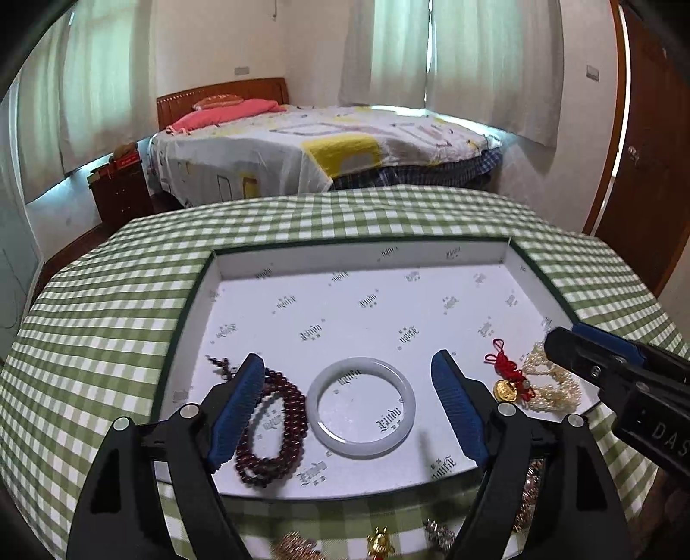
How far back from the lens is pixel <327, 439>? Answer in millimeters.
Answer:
approx. 139 mm
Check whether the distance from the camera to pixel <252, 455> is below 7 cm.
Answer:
no
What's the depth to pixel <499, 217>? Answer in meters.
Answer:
approx. 0.393 m
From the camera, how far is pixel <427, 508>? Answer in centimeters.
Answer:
approx. 10.9 cm
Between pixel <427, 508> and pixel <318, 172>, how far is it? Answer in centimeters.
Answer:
approx. 52.8 cm
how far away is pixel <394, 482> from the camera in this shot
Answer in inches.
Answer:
approx. 4.8 in
